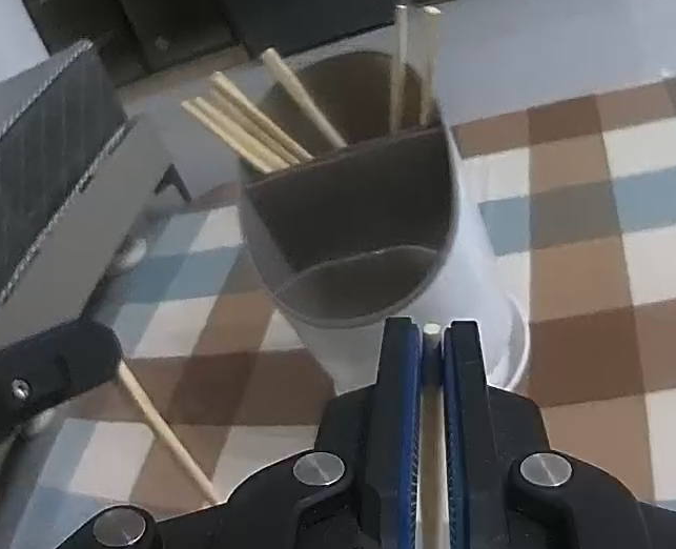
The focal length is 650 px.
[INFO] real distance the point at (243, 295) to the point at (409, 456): 432 mm
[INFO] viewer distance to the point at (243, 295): 511 mm
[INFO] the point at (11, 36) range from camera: 2183 mm
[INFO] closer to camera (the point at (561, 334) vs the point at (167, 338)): the point at (561, 334)
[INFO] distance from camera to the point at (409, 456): 88 mm
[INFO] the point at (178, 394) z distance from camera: 452 mm
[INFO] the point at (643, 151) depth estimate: 440 mm
